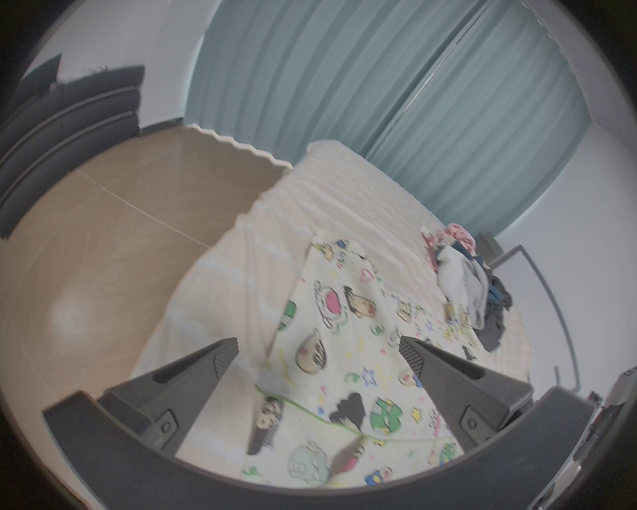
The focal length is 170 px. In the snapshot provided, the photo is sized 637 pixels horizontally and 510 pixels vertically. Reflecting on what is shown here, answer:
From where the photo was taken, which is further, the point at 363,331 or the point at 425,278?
the point at 425,278

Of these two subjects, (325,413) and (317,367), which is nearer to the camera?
(325,413)

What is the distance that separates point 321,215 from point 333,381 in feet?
0.934

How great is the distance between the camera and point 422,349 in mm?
69

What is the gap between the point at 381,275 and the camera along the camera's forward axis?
31.8 centimetres

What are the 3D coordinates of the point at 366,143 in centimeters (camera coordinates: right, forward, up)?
(36.4, 111.8, 82.7)

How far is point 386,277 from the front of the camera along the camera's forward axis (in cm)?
32.1

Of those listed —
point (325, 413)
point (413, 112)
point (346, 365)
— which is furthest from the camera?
point (413, 112)

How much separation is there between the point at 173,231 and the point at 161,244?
8.1cm

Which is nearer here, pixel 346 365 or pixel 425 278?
pixel 346 365

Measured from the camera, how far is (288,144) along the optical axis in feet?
4.038

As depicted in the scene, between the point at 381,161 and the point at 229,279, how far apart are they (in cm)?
138.4

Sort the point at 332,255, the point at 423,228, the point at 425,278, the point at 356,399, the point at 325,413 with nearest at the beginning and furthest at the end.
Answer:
the point at 325,413
the point at 356,399
the point at 332,255
the point at 425,278
the point at 423,228

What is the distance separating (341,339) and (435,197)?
1.599 metres

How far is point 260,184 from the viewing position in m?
1.049

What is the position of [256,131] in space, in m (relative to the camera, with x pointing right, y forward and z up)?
(-0.500, 1.178, 1.004)

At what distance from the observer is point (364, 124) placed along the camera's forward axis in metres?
1.025

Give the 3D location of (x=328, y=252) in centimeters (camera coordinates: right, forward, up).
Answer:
(1.8, 28.0, 0.4)

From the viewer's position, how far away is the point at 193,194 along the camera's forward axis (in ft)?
2.408

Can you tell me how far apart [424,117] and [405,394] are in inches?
58.51

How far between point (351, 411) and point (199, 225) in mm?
814

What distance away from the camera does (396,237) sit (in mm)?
455

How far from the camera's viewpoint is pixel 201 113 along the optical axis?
1.034 meters
